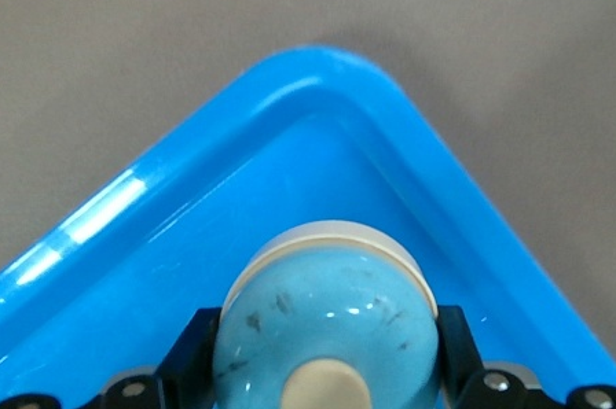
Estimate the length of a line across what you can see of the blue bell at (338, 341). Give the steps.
Actual size: about 5.4 cm
Edge pixels: (215, 341), (439, 341)
Apparent size = 439 - 215 = 224 px
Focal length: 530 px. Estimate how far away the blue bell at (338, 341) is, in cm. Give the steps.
Depth = focal length * actual size / apparent size = 530 * 5.4 / 224 = 12.8 cm
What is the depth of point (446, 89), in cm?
21.4
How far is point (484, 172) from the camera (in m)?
0.217
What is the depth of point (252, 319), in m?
0.125
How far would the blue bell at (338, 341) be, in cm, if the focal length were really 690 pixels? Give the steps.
Depth = focal length * actual size / apparent size = 690 * 5.4 / 224 = 16.6 cm
